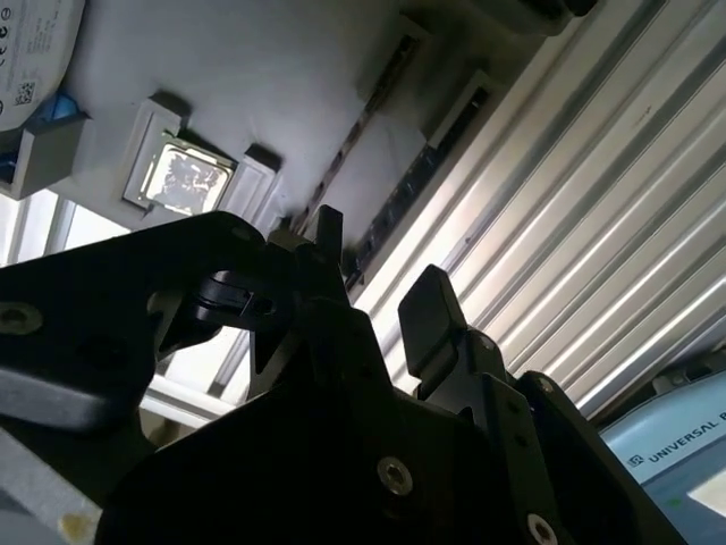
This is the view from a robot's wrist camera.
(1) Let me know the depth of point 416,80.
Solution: The z-distance from the camera to point 416,80 is 19.7 cm.
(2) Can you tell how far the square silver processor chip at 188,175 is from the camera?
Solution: Looking through the camera, the square silver processor chip at 188,175 is about 21.1 cm away.
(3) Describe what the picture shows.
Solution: A black robotic gripper reaches over a grey tray holding a square silver chip and dark strips in slots, on a ridged metal surface with part of a light blue robot arm at the right.
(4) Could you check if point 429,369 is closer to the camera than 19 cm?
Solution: yep
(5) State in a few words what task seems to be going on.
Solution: Robotic handling of computer parts.
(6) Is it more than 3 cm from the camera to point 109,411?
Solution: yep
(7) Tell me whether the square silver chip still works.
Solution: I can't tell from a photo whether the chip still works.
